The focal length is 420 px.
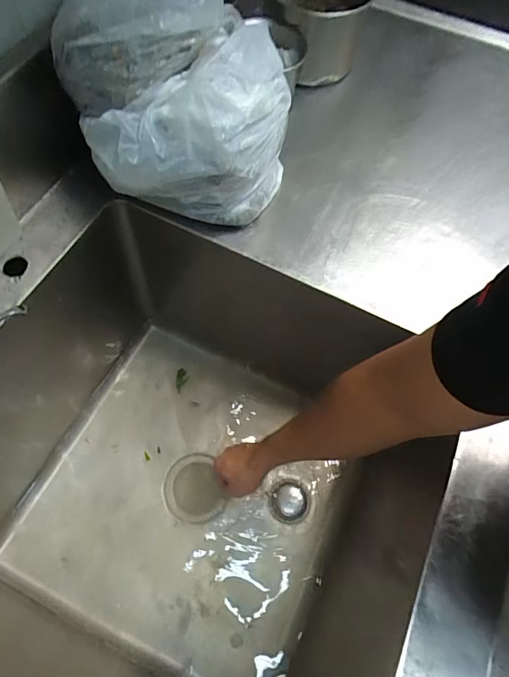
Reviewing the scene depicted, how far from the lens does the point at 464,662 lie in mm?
374

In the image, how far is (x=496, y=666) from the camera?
0.376 metres

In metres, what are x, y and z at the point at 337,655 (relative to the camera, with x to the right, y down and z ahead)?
(0.131, 0.502, 0.660)

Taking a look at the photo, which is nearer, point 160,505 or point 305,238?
point 305,238

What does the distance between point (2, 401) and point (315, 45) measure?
26.66 inches

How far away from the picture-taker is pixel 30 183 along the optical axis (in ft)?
1.840

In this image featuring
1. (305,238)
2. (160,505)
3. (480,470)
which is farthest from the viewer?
(160,505)

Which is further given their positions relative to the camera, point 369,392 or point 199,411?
point 199,411

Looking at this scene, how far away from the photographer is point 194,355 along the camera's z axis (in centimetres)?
83.5

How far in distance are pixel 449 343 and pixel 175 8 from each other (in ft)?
1.314

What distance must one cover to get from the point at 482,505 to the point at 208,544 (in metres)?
0.444

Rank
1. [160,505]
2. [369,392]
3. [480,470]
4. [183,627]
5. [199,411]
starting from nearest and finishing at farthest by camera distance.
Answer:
[369,392]
[480,470]
[183,627]
[160,505]
[199,411]

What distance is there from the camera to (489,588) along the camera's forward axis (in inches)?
15.89

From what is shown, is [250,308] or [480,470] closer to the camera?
[480,470]

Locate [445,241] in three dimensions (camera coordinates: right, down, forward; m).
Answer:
(0.258, -0.131, 0.567)

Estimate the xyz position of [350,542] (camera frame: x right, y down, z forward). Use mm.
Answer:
(170, 361, 740)

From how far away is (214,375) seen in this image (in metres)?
0.837

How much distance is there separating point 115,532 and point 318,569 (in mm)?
347

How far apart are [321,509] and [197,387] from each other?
319 mm

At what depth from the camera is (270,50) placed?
479mm

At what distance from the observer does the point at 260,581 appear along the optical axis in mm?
683

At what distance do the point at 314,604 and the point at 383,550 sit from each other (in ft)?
0.498

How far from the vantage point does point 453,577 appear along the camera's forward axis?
0.402 meters
